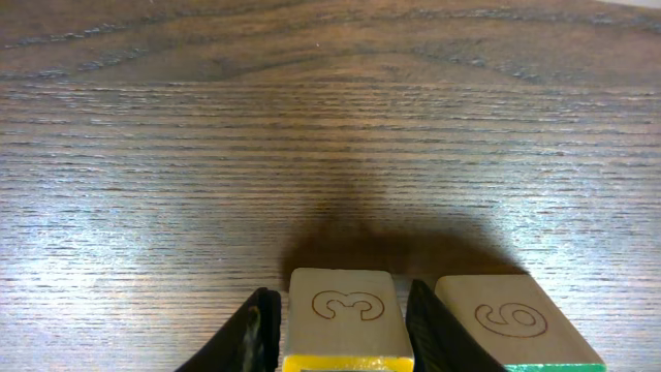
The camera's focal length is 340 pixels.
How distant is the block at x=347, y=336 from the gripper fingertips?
Approximately 0.7 inches.
